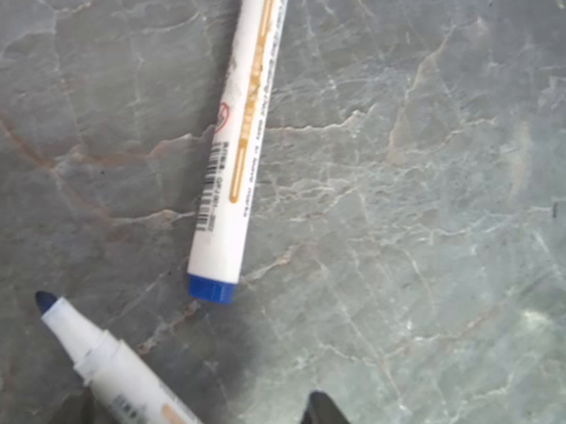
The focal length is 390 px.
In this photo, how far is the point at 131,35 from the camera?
107mm

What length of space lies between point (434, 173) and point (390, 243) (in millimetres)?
28

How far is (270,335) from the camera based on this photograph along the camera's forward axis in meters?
0.121

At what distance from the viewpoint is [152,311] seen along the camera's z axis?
0.349 ft

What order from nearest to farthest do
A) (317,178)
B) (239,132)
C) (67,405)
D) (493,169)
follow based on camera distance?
(67,405)
(239,132)
(317,178)
(493,169)

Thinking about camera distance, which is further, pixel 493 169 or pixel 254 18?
pixel 493 169

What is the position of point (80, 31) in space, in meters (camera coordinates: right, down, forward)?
(-0.058, -0.049, 0.101)

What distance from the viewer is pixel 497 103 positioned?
16.1 centimetres

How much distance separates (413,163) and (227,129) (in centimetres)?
6.9

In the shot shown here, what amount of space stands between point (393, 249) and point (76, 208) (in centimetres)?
10.1

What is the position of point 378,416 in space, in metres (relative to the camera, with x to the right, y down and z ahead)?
(0.027, 0.059, 0.134)

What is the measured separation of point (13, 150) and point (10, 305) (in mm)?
39

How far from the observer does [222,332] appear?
0.377ft

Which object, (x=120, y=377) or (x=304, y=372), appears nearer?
(x=120, y=377)

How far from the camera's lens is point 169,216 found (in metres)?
0.110

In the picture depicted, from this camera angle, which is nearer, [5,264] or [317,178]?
[5,264]

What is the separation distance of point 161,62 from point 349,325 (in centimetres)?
9.6

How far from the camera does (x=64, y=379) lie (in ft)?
0.315

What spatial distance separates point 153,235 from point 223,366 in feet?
0.136

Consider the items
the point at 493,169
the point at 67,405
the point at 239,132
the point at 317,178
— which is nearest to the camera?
the point at 67,405

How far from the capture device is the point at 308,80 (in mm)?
130

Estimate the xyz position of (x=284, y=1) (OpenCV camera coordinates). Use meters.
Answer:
(0.000, -0.058, 0.116)

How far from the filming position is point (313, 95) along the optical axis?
0.131m
